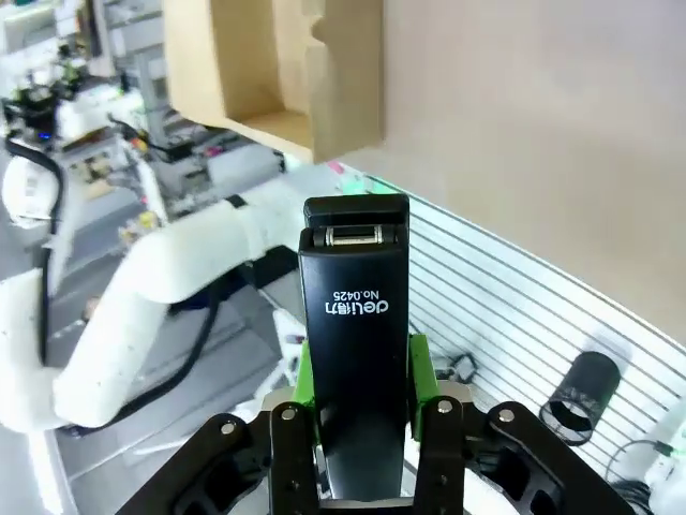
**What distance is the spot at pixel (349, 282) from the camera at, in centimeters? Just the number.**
10.1

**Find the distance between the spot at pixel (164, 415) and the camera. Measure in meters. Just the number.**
2.970

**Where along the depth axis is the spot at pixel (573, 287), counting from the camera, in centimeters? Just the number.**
41.5

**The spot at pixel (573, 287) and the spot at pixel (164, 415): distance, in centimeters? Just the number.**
338.6

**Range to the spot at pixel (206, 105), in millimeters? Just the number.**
453

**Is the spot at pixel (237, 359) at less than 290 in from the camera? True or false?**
true

